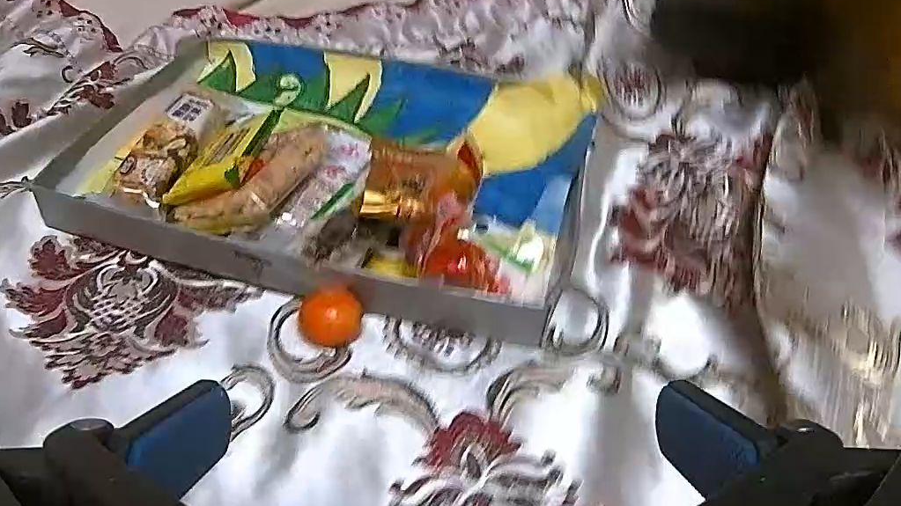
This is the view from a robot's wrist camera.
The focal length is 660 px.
As a diptych made by cutting this image in two, which panel shows the yellow packet at pixel (x=223, y=163), right or left?
A: left
B: right
A
If fog creeps into the image from the bottom edge, which of the small orange fruit at pixel (x=330, y=313) or the yellow packet at pixel (x=223, y=163) is swallowed first?
A: the yellow packet
B: the small orange fruit
B
